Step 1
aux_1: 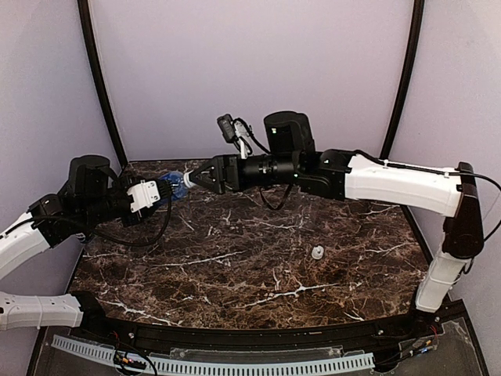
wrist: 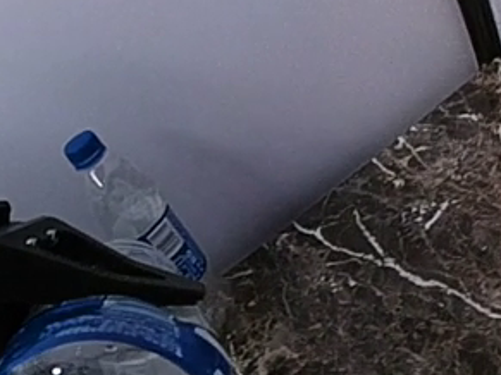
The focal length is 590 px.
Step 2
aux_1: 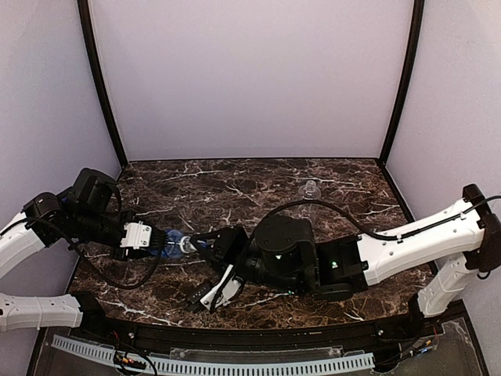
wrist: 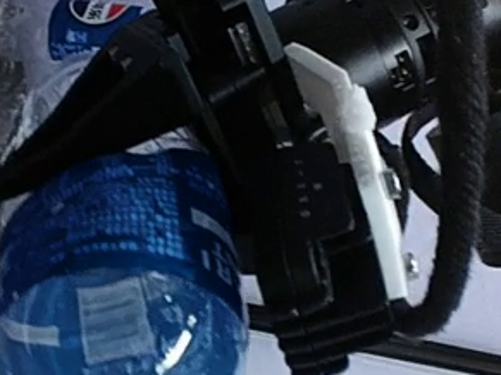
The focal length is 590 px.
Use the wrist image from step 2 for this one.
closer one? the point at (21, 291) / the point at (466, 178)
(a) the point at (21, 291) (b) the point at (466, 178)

(b) the point at (466, 178)

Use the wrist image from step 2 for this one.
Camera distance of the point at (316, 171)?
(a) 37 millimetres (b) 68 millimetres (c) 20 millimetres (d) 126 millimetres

(d) 126 millimetres

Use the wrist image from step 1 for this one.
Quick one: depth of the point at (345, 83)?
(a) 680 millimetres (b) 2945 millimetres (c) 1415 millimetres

(a) 680 millimetres

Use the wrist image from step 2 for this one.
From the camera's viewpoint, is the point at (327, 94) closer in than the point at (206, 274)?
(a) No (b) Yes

(a) No

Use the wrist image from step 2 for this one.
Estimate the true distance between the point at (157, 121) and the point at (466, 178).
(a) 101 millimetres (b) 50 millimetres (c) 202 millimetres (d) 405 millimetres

(a) 101 millimetres

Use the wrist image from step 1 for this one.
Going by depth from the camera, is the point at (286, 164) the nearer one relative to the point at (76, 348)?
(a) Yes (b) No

(b) No

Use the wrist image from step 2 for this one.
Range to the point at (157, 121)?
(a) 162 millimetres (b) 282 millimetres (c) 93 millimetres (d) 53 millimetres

(a) 162 millimetres

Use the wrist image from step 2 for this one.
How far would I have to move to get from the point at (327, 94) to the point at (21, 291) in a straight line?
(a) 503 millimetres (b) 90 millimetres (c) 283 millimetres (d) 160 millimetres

(b) 90 millimetres

